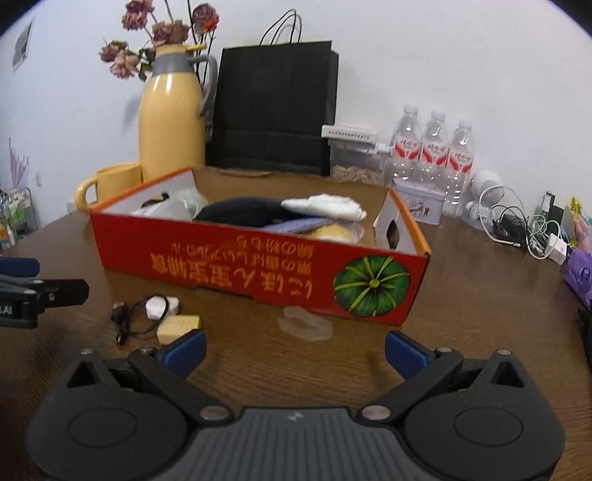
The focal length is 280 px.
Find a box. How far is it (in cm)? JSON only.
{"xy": [321, 276], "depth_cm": 21.1}
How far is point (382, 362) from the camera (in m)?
0.189
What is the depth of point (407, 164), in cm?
51.8
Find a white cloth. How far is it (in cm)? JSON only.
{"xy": [336, 207], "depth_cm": 24.1}
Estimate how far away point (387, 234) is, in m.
0.329
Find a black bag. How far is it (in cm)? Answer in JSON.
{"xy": [276, 96], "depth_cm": 47.4}
